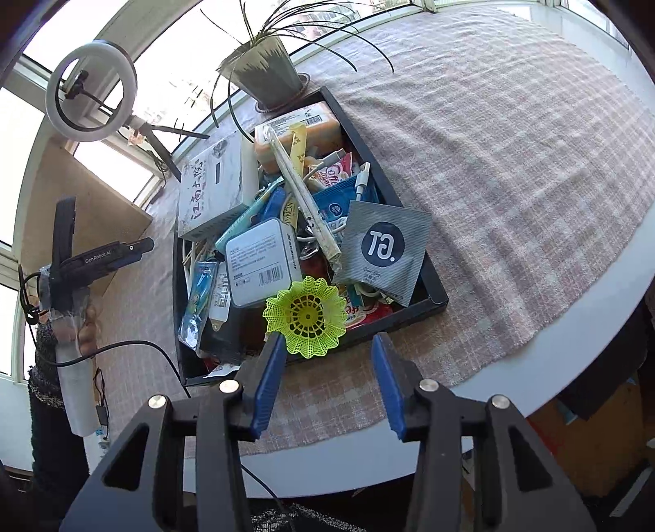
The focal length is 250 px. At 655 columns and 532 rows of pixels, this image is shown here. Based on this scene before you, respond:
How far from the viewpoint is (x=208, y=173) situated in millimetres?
283

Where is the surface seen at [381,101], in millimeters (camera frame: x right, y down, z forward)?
(79, -259, 309)

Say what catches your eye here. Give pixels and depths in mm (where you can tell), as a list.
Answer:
- black tray [414,315]: 183 mm
- white flower-printed box [213,192]: 273 mm
- yellow shuttlecock [307,317]: 198 mm
- potted plant [266,78]: 342 mm
- white tin [262,262]: 213 mm
- ring light [90,90]

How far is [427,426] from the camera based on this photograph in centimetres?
6.1

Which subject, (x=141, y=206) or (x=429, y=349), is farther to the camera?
(x=141, y=206)

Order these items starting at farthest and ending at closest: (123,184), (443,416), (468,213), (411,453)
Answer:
(123,184) > (468,213) > (411,453) > (443,416)

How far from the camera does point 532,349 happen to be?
0.17 m

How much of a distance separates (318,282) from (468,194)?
183 millimetres

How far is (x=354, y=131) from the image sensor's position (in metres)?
0.26

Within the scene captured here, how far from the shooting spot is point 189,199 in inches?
11.40

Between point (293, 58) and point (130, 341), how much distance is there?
811 mm

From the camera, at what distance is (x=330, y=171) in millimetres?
256

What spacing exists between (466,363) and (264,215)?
23.5cm

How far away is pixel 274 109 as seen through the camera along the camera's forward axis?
1.355 ft

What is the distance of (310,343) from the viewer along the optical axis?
0.19 m

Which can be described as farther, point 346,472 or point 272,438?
point 272,438

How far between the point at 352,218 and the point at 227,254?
4.82 inches

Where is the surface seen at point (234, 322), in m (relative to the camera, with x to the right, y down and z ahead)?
(-0.098, 0.051, 0.247)
